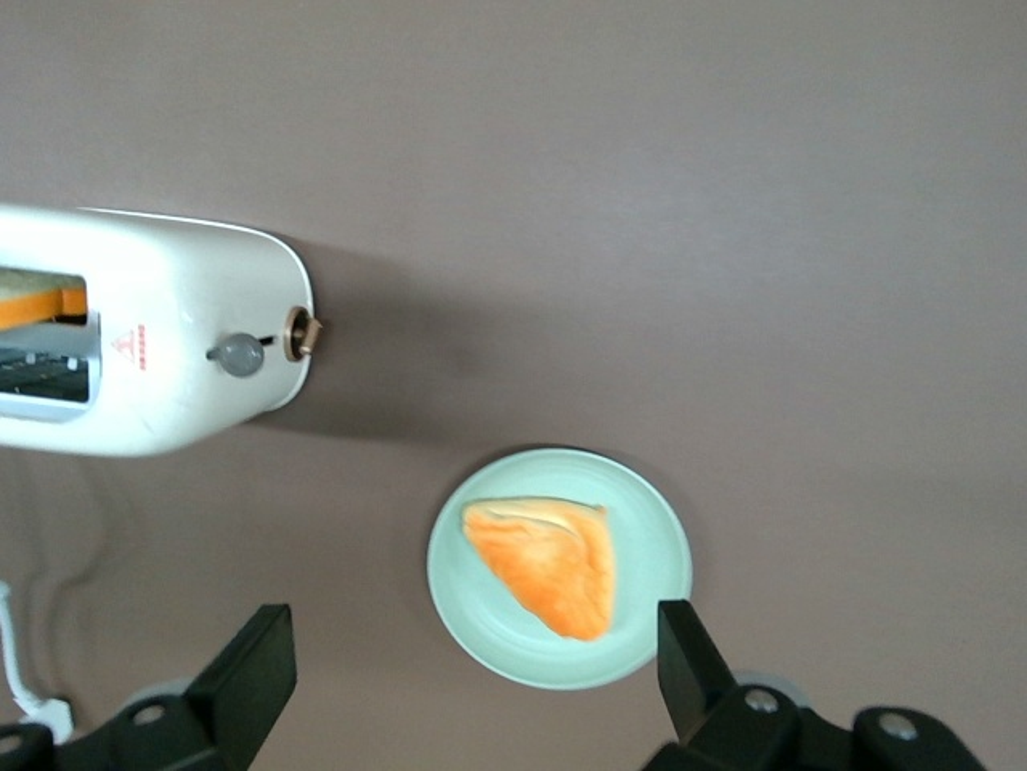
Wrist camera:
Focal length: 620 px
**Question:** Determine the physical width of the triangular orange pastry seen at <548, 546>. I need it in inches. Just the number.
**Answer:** 4

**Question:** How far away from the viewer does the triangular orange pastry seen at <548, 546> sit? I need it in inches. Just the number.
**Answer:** 18

